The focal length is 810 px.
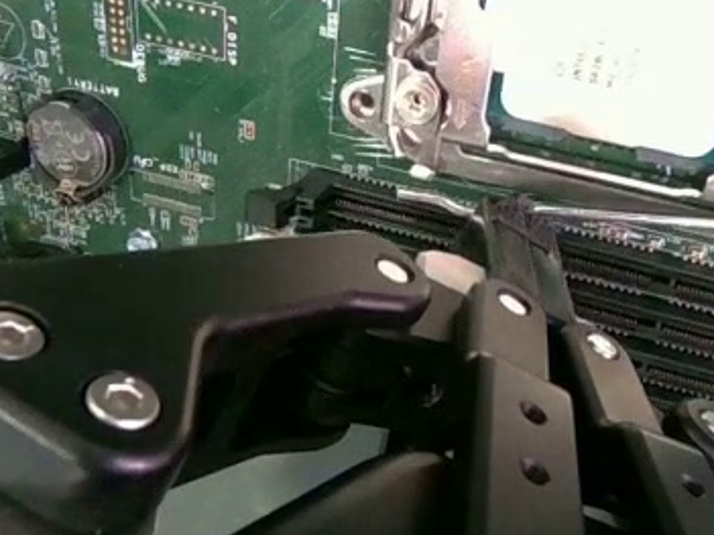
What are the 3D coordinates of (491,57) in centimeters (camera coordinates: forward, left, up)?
(14.1, -2.4, 3.7)

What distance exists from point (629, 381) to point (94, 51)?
131 millimetres

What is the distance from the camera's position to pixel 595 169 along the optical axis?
0.472 ft

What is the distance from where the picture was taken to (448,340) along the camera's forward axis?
0.369 feet

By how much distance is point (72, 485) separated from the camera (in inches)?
2.71

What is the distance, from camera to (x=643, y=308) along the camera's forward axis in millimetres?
156

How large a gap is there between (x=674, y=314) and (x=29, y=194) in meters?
0.154

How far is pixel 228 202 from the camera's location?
0.609 ft

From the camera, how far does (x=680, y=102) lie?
0.132 metres

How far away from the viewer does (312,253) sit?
109 millimetres

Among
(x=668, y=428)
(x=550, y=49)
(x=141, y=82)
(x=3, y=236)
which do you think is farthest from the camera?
(x=3, y=236)

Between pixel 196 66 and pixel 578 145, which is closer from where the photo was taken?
pixel 578 145

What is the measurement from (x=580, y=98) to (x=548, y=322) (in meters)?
0.042

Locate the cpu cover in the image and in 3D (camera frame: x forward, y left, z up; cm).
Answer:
[430,41], at (14.6, -1.3, 4.1)

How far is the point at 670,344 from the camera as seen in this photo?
0.157m

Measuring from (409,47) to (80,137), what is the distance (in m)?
0.080

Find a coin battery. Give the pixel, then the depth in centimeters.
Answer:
[72,145], 18.6 centimeters

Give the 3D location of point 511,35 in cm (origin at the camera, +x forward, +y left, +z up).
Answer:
(13.8, -2.7, 4.0)

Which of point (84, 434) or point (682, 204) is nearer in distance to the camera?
point (84, 434)
